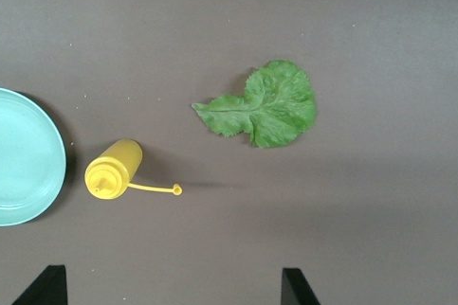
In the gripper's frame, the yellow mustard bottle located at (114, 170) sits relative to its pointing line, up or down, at 0.5cm up.
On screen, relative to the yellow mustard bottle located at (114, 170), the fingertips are lower.
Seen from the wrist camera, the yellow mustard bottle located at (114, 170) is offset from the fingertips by 7.8cm to the left.
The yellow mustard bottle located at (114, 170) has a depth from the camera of 38.6cm.
